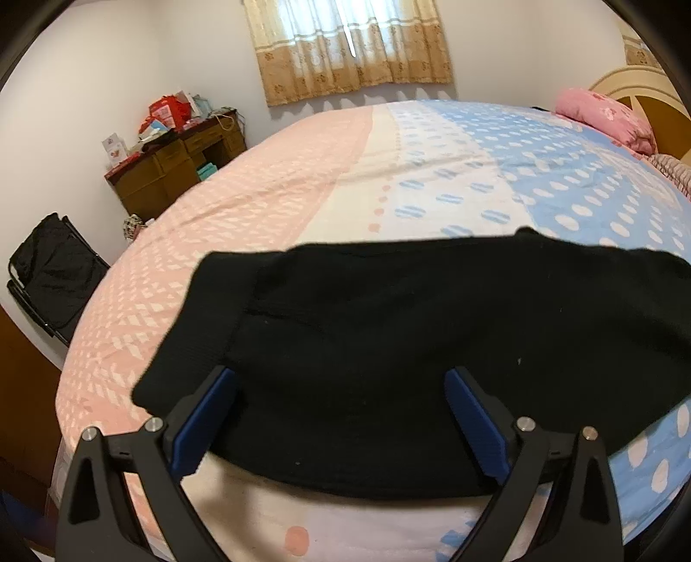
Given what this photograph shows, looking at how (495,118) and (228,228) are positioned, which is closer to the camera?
(228,228)

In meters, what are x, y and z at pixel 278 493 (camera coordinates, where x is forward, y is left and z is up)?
(0.088, 0.026, -0.085)

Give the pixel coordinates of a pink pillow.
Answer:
(605,116)

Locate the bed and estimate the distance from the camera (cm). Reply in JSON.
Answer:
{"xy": [302, 185], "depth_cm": 32.8}

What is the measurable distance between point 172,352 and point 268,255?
89mm

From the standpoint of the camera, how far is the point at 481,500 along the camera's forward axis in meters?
0.072

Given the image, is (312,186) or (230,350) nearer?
(230,350)

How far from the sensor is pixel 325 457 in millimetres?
89

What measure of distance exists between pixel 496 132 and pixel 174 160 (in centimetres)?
175.5

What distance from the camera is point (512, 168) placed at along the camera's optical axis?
0.959ft

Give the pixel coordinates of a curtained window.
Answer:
(350, 43)

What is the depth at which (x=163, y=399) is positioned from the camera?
0.104 m

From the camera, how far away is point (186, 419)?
0.223 ft

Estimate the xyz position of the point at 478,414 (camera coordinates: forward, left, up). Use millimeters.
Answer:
(72, -47, -40)

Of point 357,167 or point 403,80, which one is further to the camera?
point 403,80

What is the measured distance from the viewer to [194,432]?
0.222ft

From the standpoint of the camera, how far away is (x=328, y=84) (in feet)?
5.341

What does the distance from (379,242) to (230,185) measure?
1.121ft

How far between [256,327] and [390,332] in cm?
7.0

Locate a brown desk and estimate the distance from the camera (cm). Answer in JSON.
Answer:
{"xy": [172, 169], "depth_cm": 132.1}

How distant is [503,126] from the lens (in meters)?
0.500

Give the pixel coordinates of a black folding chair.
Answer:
(56,276)
